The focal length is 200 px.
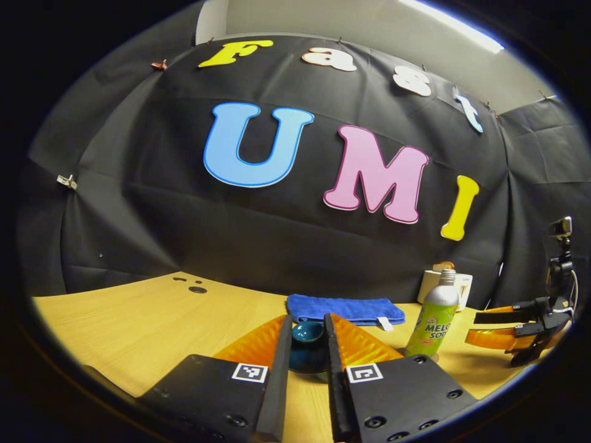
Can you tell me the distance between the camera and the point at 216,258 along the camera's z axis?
615 millimetres

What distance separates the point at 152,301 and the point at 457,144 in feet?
4.336

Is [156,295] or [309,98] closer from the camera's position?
[156,295]

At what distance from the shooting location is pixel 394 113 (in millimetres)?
660

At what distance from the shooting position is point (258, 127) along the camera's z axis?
583 millimetres

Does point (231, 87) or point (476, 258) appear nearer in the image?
point (231, 87)

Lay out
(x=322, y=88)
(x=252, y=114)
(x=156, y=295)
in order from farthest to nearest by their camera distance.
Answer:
(x=322, y=88), (x=252, y=114), (x=156, y=295)

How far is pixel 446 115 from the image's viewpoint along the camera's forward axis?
670 millimetres

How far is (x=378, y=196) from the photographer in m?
0.628

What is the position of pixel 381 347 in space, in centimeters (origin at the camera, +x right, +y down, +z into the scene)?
(4.4, 7.7, 7.8)

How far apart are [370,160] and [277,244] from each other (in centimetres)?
45.2

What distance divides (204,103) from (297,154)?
42.9 centimetres

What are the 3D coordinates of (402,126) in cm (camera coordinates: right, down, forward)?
(43.5, -46.1, 65.7)

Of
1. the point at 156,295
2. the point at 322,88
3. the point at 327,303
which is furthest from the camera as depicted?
the point at 322,88

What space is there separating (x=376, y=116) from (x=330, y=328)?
0.841 meters

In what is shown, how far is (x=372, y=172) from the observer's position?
629 millimetres

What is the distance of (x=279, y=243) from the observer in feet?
2.020

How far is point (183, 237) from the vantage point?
59.2 cm

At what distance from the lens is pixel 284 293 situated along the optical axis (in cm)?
62.4

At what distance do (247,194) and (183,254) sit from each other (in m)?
0.328

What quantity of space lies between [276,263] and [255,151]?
0.403 m

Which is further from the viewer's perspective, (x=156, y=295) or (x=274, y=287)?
(x=274, y=287)

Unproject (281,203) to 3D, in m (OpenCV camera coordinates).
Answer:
(-0.045, -0.063, 0.604)
